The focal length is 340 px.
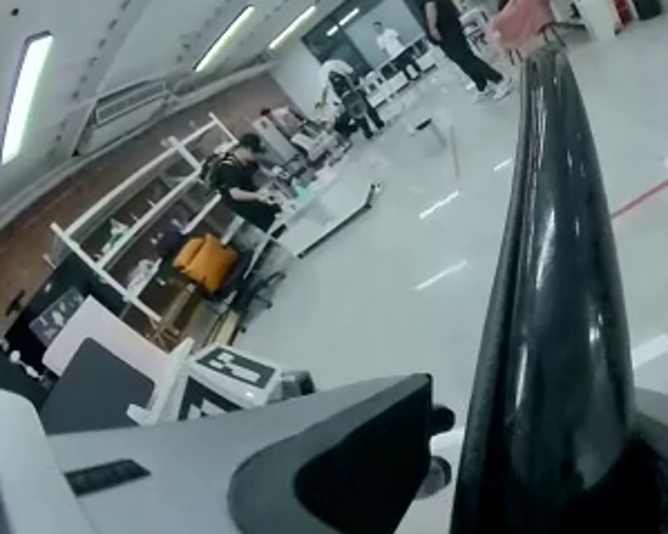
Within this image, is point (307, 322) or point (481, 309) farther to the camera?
point (307, 322)

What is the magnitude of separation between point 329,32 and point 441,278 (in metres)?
5.177

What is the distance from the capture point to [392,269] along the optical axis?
2059 millimetres

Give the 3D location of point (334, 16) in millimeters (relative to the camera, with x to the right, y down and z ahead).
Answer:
(-324, -3973, 4842)

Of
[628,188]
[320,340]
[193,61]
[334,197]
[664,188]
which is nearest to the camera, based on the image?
[664,188]

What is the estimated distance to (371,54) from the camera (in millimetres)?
5068

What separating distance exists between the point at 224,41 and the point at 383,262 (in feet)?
13.011

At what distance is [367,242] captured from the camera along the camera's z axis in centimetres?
260.8

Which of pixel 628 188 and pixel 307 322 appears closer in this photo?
pixel 628 188

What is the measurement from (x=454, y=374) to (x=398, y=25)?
5.599 metres

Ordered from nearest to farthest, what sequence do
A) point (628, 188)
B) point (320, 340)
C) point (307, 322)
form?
point (628, 188), point (320, 340), point (307, 322)

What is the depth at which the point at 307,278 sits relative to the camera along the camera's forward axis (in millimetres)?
3117

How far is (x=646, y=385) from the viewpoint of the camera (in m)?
0.602

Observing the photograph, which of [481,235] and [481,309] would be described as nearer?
[481,309]

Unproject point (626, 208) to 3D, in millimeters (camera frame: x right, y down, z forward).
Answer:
(1064, -194, 916)

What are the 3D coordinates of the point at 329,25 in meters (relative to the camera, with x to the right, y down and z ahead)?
(-0.375, -3.849, 4.935)

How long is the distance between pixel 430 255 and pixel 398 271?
0.230 metres

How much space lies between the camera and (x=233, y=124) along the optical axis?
556.5 centimetres

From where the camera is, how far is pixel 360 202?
10.037 ft

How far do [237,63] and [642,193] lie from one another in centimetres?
619.2

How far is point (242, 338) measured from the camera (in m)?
3.467

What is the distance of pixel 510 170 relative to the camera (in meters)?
1.715

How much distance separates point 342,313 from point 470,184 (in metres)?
1.146
